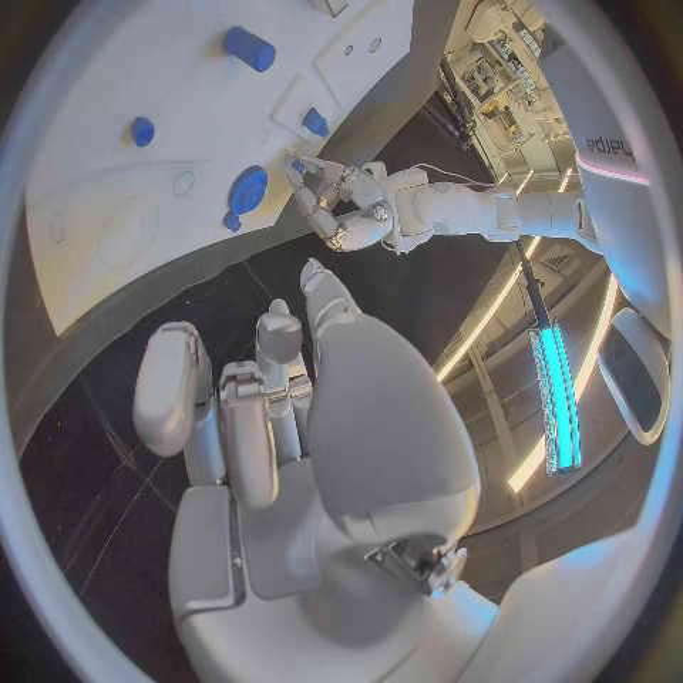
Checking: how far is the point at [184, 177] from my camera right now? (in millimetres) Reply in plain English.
The range from the camera to the point at [184, 177] is 121 mm.
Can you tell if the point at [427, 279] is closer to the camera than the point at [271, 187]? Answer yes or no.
no
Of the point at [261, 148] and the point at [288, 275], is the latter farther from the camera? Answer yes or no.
yes
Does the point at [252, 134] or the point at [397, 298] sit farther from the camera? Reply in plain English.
Ranking the point at [252, 134] and the point at [397, 298] by depth, the farther comes out as the point at [397, 298].
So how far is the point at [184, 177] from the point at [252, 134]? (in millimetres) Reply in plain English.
distance from the point at [184, 177] to the point at [252, 134] is roughly 83 mm
